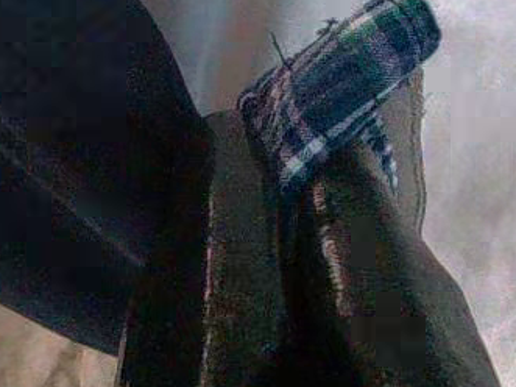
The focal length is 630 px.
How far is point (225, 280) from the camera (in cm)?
6.0
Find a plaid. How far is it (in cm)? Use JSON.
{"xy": [314, 102], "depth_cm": 7.1}
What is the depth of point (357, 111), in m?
0.07
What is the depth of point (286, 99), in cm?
7.3
